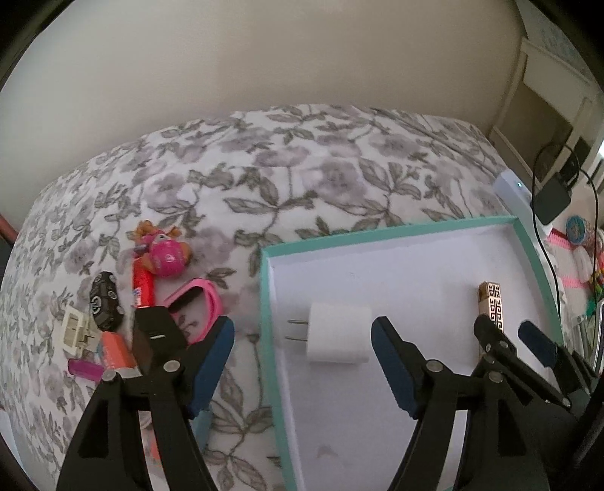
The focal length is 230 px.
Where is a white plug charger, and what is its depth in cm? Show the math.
Pixel: (337, 332)
Endpoints: (327, 362), (330, 303)
Apparent span = √((330 - 327)² + (362 - 303)²) = 59 px
Actual span ≈ 3.9 cm
Depth = focal length · actual span / apparent span = 230 · 3.9 / 59 = 15.2 cm
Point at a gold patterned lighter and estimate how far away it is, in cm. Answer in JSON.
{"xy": [490, 303], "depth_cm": 15.0}
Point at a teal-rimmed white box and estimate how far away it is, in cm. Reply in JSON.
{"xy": [264, 303], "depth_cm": 15.4}
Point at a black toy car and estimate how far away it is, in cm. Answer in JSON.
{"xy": [105, 303], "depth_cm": 16.2}
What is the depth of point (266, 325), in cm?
14.7
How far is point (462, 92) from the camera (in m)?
0.297
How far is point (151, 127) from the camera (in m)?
0.362
